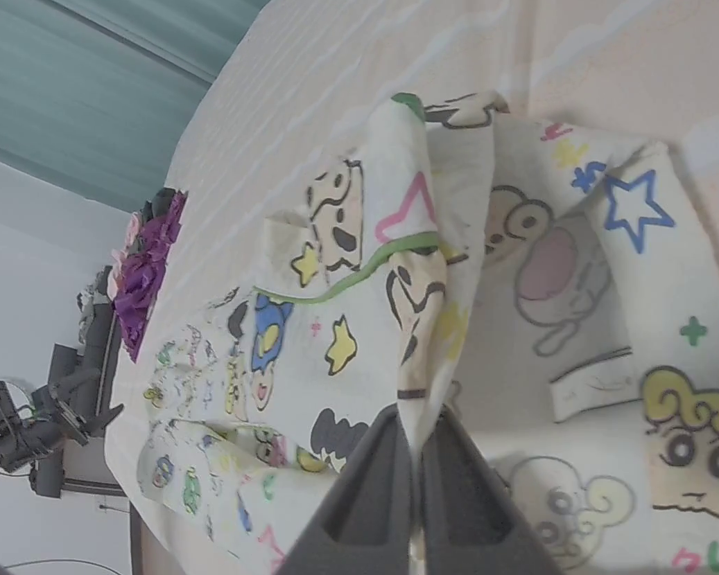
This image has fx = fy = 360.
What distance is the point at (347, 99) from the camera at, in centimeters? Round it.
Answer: 27 centimeters.
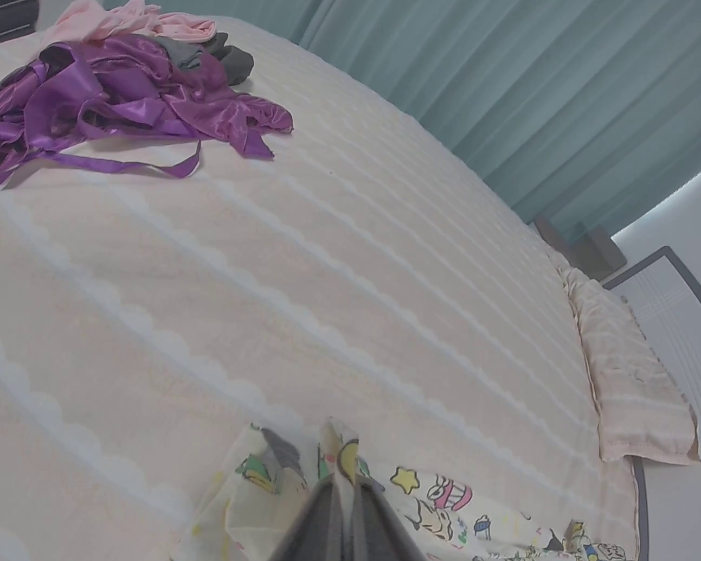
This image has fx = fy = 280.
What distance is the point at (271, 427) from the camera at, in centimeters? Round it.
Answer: 15 centimeters.
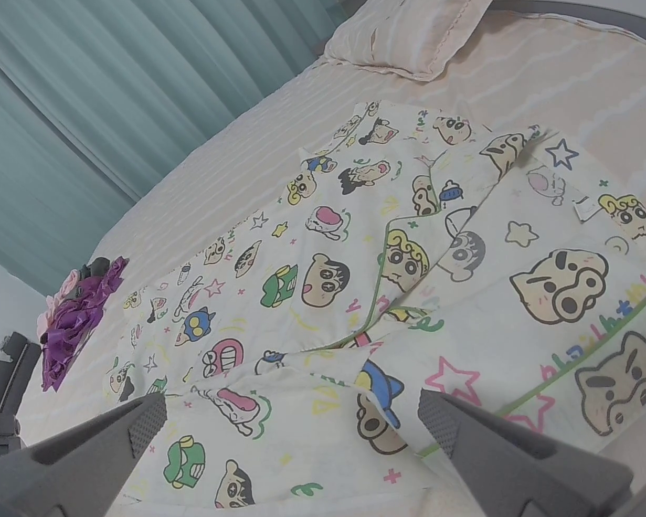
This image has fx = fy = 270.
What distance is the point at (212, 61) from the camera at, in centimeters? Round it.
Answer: 115 centimeters.
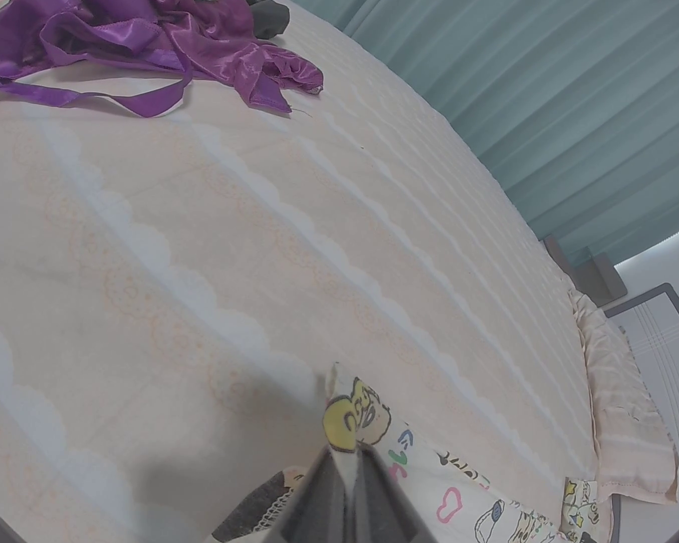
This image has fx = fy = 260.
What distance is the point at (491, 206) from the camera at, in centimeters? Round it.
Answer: 54 centimeters.
